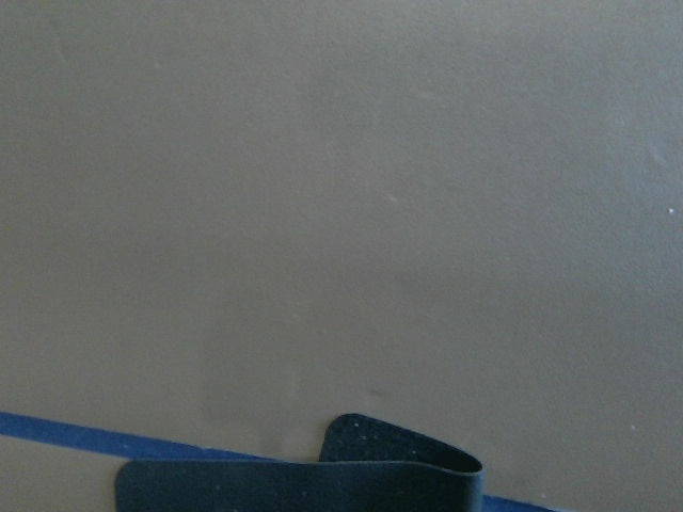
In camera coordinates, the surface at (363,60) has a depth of 18.8 centimetres.
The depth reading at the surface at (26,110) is 21.2 centimetres.
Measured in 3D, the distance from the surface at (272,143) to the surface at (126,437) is 13.4 centimetres.
